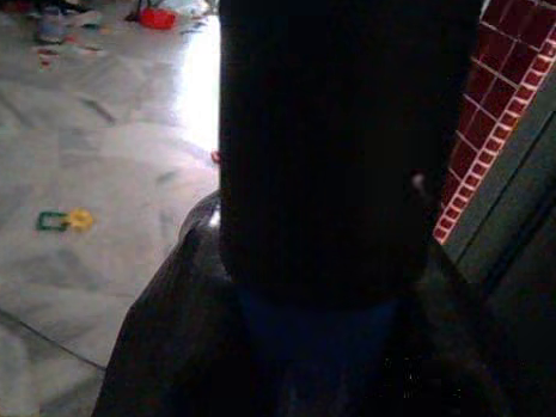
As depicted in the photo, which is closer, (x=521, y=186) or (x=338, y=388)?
(x=338, y=388)

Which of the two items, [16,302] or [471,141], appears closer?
[471,141]

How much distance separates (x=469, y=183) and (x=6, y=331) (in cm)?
90.0

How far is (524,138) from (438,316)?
2.196 ft

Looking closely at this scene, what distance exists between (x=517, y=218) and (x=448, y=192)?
0.324 feet

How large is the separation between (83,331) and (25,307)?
5.34 inches

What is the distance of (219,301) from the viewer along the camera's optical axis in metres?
0.061

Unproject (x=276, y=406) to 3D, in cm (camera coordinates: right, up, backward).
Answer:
(0.0, -2.7, -6.8)

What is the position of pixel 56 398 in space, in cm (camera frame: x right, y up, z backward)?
(-40.6, -34.8, -89.3)

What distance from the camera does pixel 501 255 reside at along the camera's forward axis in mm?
760

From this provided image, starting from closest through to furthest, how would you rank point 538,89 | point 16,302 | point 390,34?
point 390,34 < point 538,89 < point 16,302

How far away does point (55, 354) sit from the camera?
0.959m

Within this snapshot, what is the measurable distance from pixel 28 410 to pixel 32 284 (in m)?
0.297

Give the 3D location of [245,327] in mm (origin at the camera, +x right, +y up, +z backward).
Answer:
(-4, -15, -63)

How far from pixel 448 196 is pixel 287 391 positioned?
0.718 m

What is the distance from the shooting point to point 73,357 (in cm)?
96.4

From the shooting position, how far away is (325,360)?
0.063m

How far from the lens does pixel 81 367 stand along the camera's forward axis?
954 millimetres

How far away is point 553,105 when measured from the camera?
622 mm

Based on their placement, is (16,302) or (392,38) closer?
(392,38)

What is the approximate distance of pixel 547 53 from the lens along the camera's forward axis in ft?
1.955

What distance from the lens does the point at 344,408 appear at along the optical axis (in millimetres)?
69

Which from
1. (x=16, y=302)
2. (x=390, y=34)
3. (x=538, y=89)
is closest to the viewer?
(x=390, y=34)
